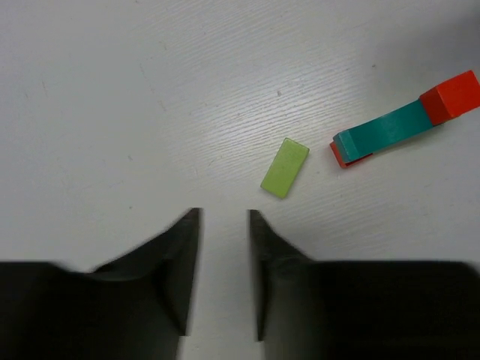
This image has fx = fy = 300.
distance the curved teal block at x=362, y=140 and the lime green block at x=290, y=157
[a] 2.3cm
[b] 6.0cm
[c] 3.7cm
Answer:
[b]
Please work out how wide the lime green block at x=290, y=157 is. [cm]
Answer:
2.4cm.
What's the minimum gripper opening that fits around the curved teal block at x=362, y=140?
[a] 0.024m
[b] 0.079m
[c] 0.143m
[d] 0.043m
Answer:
[a]
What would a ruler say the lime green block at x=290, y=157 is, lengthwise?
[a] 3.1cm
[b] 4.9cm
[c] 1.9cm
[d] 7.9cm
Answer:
[b]
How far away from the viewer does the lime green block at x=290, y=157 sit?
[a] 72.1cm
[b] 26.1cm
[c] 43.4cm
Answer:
[b]
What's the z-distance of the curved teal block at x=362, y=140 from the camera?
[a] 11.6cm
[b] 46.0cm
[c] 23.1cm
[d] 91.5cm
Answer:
[c]
